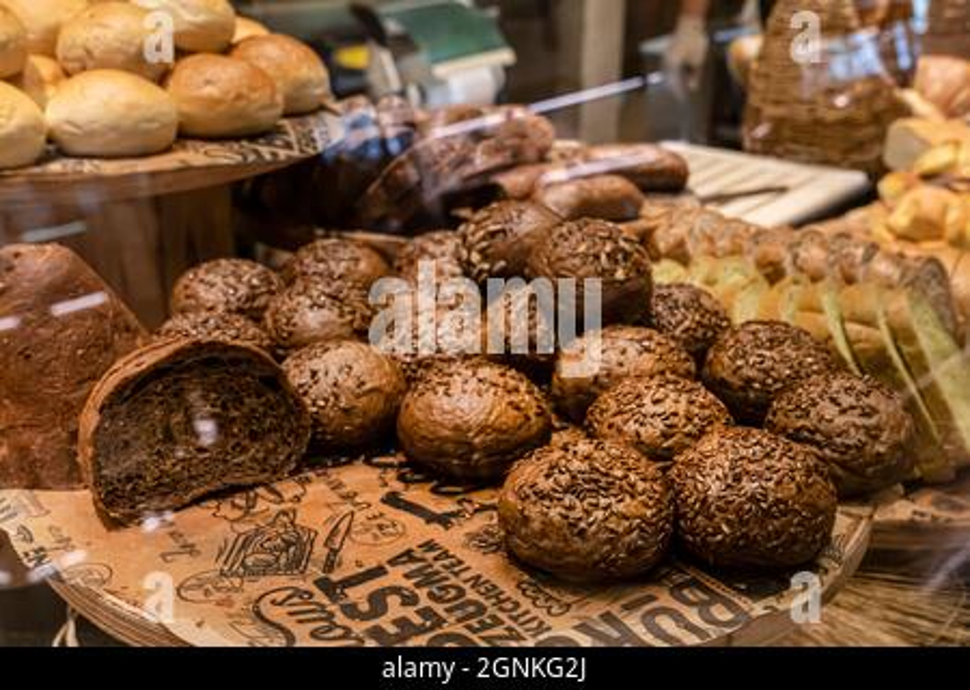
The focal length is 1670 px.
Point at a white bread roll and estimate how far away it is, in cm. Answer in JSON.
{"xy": [111, 115], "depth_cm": 111.4}
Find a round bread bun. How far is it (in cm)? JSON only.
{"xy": [587, 512], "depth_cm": 86.7}
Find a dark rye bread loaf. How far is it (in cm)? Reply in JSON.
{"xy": [188, 425], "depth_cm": 94.1}
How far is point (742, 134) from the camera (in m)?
1.622
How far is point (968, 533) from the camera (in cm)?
96.9
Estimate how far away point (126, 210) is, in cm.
115.0
